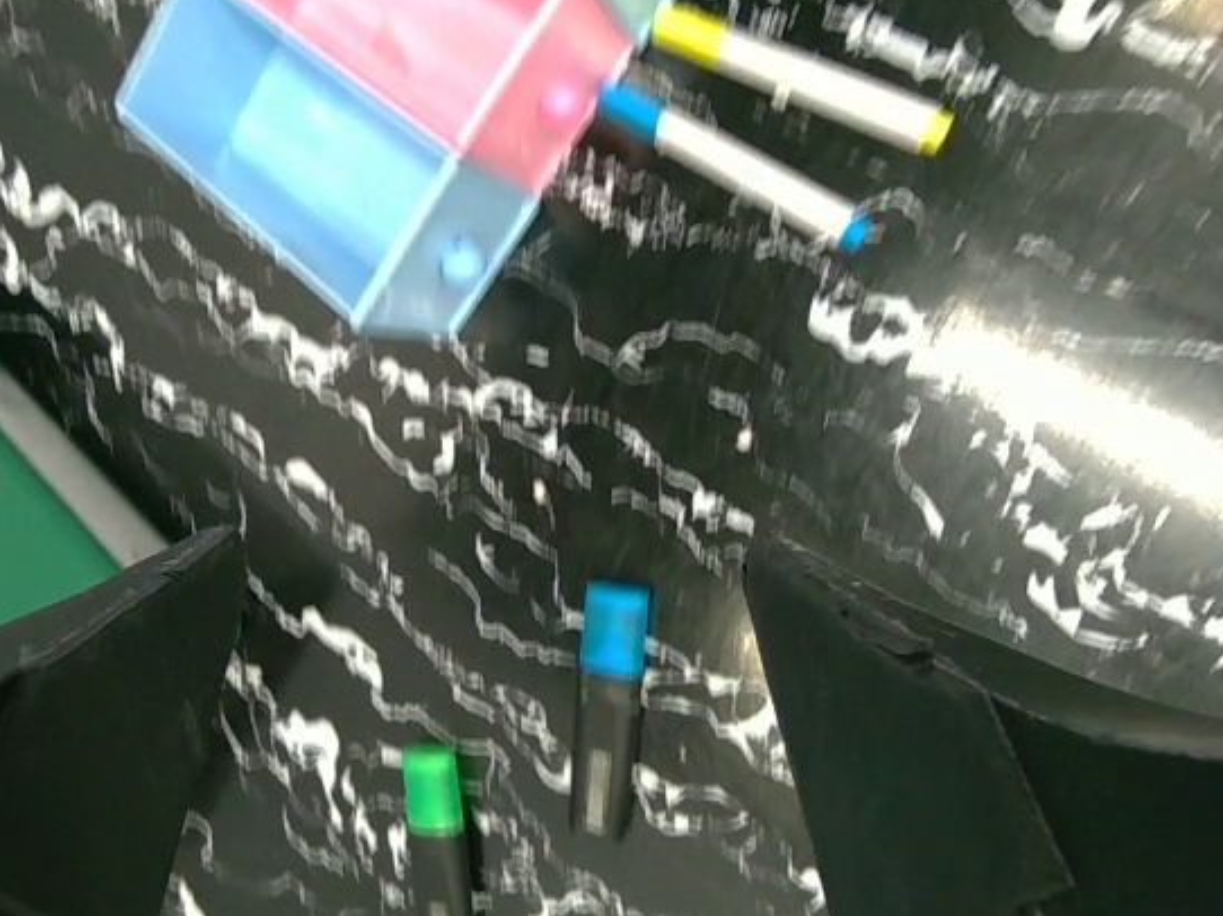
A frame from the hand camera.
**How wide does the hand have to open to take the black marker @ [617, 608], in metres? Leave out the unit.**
0.025

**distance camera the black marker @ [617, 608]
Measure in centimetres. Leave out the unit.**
35.5

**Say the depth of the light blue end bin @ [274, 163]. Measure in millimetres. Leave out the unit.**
436

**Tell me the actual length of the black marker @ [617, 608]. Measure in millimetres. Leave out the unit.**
105

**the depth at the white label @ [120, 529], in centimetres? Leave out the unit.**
42.7

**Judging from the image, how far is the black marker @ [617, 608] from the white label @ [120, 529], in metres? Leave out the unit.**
0.244

